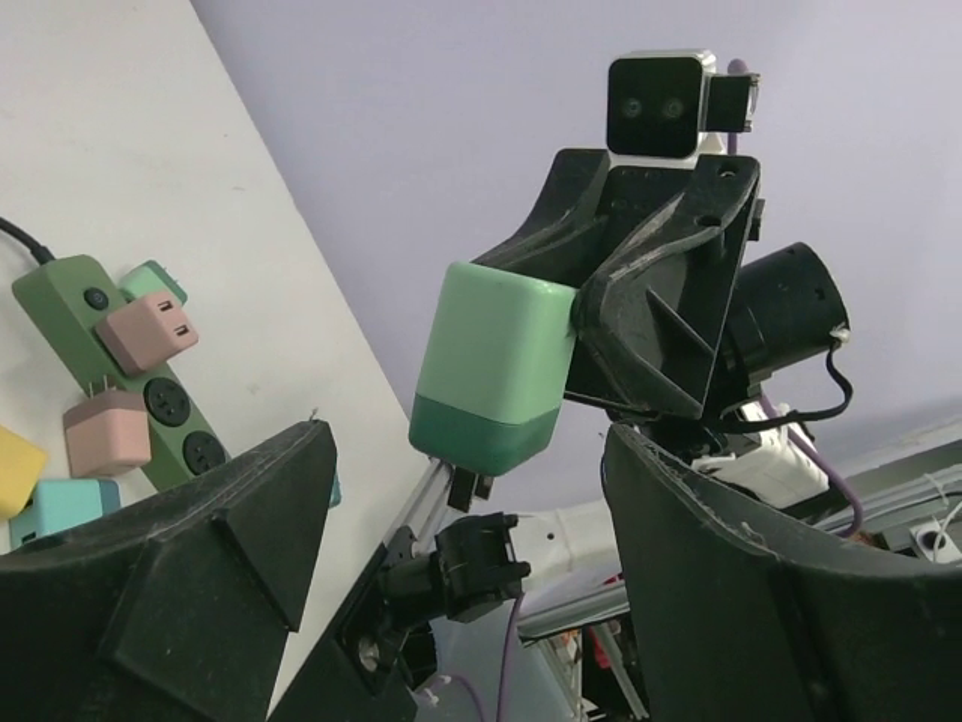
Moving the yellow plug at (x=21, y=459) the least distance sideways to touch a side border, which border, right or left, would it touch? Left.
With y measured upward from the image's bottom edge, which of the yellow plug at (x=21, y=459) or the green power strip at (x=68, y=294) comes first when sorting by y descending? The green power strip.
